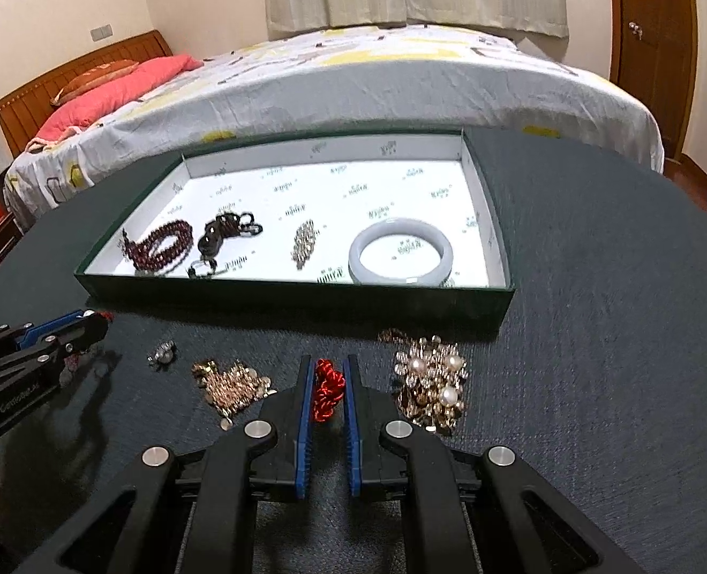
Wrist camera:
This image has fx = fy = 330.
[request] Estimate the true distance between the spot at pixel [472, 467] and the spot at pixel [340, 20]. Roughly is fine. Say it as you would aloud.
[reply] One thousand nine hundred thirty-one millimetres
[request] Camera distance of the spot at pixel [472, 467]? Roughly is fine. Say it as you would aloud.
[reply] Seventy-one millimetres
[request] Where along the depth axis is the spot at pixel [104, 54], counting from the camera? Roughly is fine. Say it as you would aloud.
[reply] One thousand one hundred eight millimetres
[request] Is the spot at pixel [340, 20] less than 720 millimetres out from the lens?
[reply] No
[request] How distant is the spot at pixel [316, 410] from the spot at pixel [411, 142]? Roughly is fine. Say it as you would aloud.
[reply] Two hundred seventy-three millimetres
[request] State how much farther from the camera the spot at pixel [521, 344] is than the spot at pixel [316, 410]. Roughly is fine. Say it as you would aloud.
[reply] Fifty-one millimetres
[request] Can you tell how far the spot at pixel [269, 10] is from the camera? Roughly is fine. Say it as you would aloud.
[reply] One thousand three hundred forty-nine millimetres
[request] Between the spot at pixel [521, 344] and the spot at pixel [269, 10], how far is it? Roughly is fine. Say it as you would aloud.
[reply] Two thousand seventy-seven millimetres
